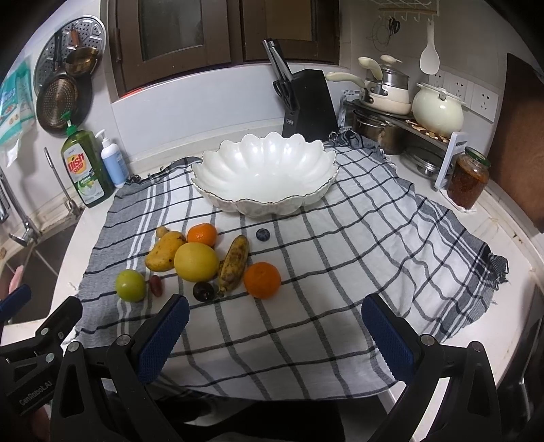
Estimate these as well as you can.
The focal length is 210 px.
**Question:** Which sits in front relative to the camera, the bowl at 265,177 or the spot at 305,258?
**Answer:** the spot at 305,258

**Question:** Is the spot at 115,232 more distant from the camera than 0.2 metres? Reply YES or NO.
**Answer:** YES

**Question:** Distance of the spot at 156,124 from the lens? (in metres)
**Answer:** ~0.482 metres

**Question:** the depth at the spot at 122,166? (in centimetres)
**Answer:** ~46.5 centimetres

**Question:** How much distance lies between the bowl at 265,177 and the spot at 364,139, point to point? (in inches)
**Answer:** ~13.3 inches

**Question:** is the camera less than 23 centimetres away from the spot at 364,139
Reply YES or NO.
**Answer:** NO

